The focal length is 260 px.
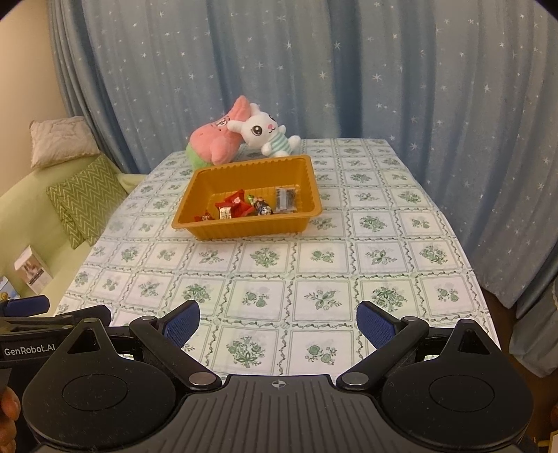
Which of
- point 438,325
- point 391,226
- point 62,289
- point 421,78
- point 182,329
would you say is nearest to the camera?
point 182,329

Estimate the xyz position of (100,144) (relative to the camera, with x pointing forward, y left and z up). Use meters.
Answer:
(1.231, 1.076, 0.583)

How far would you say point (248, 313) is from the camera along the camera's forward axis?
375 millimetres

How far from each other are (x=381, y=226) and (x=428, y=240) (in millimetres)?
98

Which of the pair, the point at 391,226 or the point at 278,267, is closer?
the point at 278,267

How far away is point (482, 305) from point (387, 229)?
0.761ft

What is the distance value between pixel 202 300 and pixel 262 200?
237mm

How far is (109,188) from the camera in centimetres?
119.0

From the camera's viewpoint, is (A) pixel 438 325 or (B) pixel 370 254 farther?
(B) pixel 370 254

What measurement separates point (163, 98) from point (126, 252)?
86.3 cm

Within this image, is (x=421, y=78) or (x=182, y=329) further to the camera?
(x=421, y=78)

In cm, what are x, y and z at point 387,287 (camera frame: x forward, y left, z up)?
(37.5, -16.8, -7.2)

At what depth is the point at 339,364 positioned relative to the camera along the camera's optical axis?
299mm

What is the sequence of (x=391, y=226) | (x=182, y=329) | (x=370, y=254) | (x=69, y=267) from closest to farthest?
(x=182, y=329)
(x=370, y=254)
(x=391, y=226)
(x=69, y=267)

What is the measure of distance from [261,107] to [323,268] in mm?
742

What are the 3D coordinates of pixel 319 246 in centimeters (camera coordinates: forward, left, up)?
(46.1, -7.3, -1.0)

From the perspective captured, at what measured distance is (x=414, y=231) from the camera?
457mm

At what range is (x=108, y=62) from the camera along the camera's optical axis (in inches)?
36.22

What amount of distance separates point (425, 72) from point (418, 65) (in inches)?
1.37

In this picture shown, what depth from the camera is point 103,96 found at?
107.9 cm

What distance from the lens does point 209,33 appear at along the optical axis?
76.2cm

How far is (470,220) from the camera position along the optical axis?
0.831 metres

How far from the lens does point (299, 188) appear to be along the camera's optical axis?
59.6 cm
